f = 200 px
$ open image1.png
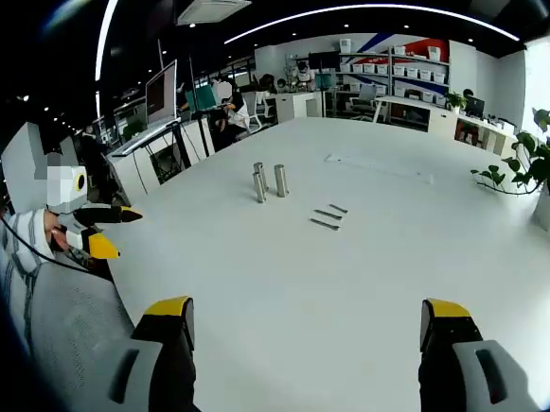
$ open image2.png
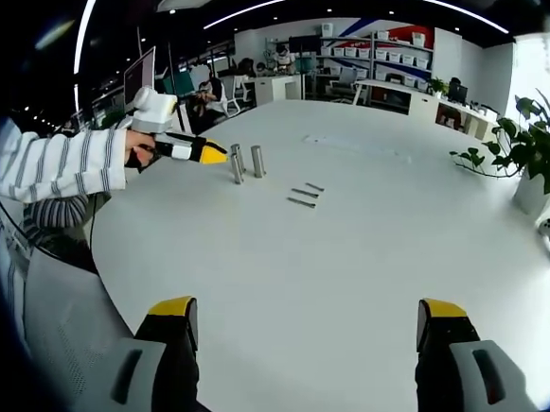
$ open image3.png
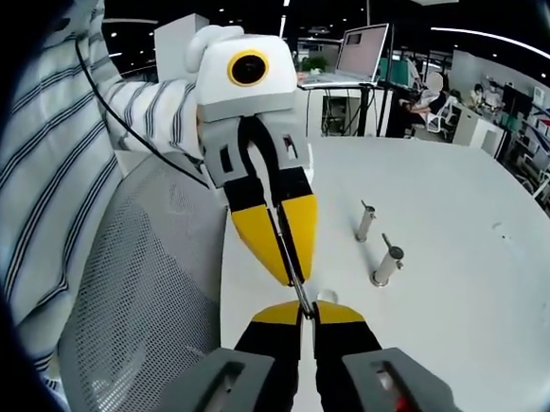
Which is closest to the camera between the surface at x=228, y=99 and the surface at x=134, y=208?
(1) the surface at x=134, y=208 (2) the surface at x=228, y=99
(2) the surface at x=228, y=99
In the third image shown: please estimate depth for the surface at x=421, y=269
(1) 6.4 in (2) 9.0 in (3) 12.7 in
(2) 9.0 in
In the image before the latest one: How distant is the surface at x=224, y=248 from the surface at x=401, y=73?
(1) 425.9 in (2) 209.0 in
(2) 209.0 in
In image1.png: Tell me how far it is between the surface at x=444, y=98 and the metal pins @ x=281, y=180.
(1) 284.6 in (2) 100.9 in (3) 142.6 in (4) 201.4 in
(4) 201.4 in
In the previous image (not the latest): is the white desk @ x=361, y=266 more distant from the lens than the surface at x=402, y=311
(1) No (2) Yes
(2) Yes
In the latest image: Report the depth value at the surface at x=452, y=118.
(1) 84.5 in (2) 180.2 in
(1) 84.5 in
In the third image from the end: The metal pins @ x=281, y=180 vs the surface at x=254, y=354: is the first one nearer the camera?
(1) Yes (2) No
(2) No
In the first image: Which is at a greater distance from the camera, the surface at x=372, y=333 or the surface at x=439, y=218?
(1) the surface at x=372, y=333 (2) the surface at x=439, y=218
(2) the surface at x=439, y=218
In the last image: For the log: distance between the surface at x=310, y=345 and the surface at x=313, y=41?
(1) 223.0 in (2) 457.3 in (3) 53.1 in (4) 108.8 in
(1) 223.0 in
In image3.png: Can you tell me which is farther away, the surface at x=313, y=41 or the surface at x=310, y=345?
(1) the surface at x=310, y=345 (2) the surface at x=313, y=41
(2) the surface at x=313, y=41
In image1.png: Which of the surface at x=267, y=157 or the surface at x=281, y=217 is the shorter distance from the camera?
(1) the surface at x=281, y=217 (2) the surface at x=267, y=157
(1) the surface at x=281, y=217
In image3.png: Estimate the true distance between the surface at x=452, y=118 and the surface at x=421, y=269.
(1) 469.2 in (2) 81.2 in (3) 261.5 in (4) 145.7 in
(4) 145.7 in
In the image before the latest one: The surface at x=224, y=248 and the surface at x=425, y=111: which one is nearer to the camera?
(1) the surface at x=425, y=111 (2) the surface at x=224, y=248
(2) the surface at x=224, y=248
